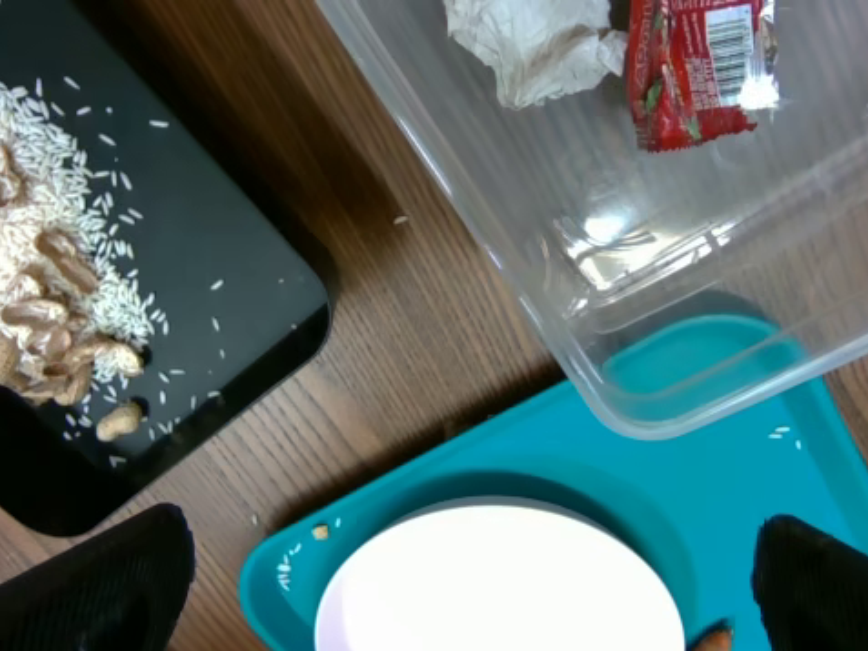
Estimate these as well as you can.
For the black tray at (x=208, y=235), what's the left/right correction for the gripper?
11.4 centimetres to the left
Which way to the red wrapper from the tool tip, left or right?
Right
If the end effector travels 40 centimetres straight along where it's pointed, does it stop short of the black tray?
No
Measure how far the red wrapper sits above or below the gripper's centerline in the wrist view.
6.8 centimetres up
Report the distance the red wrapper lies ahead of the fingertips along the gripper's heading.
About 14.9 centimetres
